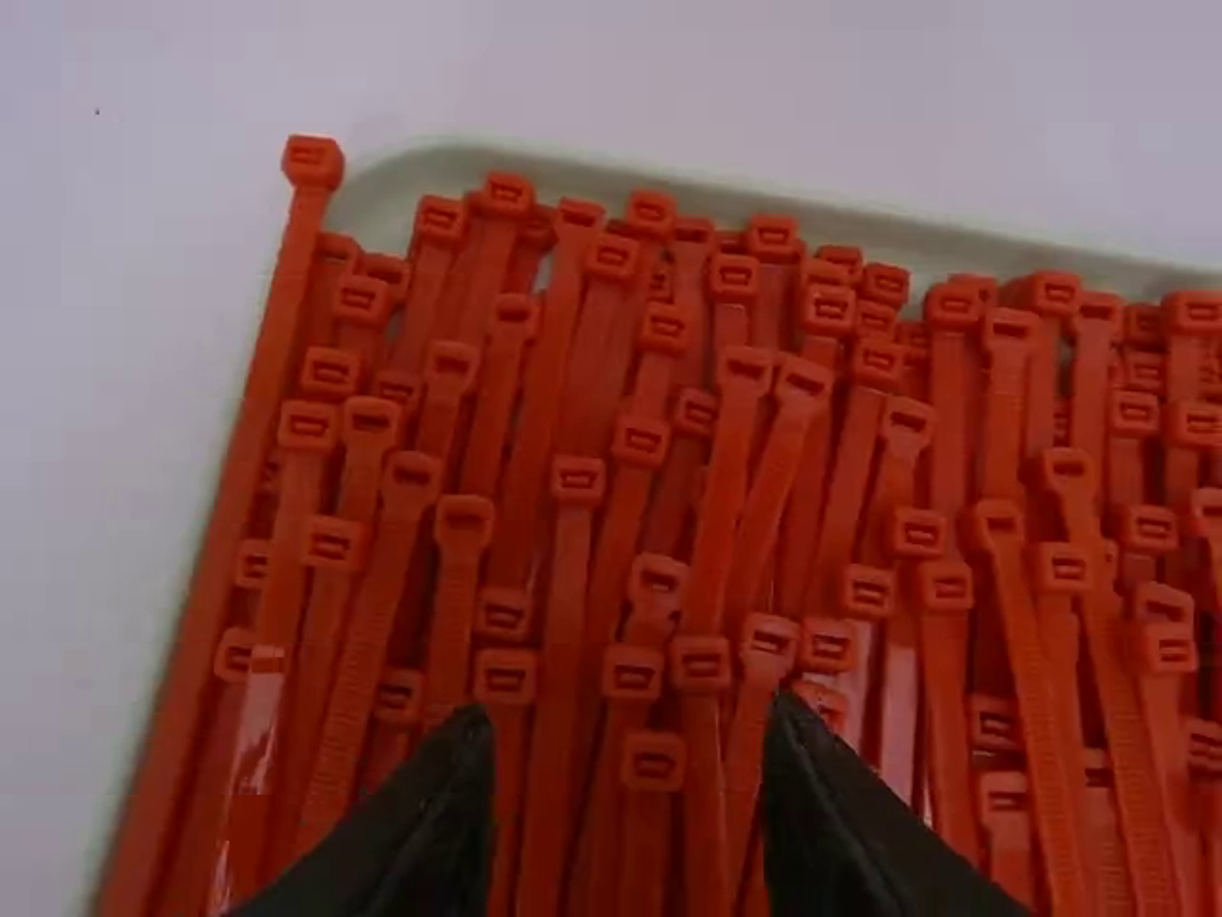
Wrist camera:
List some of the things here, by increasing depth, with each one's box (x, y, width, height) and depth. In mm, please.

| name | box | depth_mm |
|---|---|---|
| red cable tie | [613, 732, 76, 185] | 111 |
| red cable tie | [978, 770, 59, 139] | 113 |
| red cable tie | [668, 634, 65, 283] | 114 |
| red cable tie | [472, 648, 66, 269] | 114 |
| red cable tie | [724, 613, 76, 287] | 119 |
| red cable tie | [208, 401, 132, 512] | 119 |
| red cable tie | [915, 560, 65, 305] | 119 |
| red cable tie | [424, 495, 71, 233] | 121 |
| red cable tie | [294, 451, 147, 405] | 122 |
| red cable tie | [517, 455, 88, 458] | 124 |
| red cable tie | [477, 199, 126, 437] | 126 |
| red cable tie | [970, 501, 122, 412] | 127 |
| red cable tie | [726, 353, 108, 277] | 131 |
| red cable tie | [682, 348, 91, 286] | 131 |
| red cable tie | [1039, 449, 137, 462] | 132 |
| red cable tie | [97, 136, 247, 781] | 132 |
| red cable tie | [806, 338, 97, 277] | 133 |
| red cable tie | [460, 294, 80, 203] | 135 |
| red cable tie | [386, 195, 84, 179] | 137 |
| white plastic tray | [327, 141, 895, 170] | 140 |

